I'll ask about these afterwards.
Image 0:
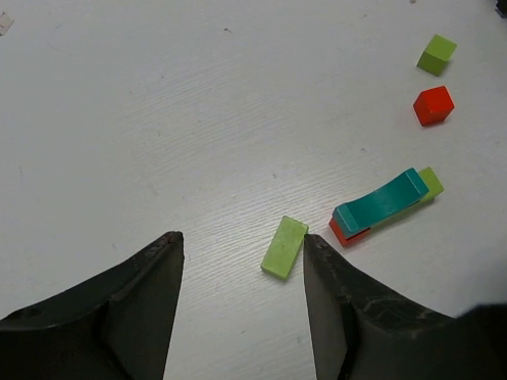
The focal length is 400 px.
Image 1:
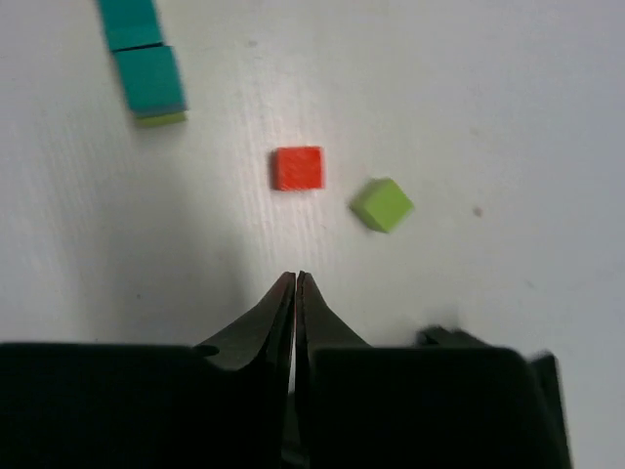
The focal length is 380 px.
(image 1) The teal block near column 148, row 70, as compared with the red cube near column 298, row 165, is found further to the left in the image.
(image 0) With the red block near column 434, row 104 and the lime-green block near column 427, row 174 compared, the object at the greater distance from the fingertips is the red block.
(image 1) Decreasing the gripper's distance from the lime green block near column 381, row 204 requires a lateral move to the right.
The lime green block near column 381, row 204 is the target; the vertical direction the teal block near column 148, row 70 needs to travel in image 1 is down.
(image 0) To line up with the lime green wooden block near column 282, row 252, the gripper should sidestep right.
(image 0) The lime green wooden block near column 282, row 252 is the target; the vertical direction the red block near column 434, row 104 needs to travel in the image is down.
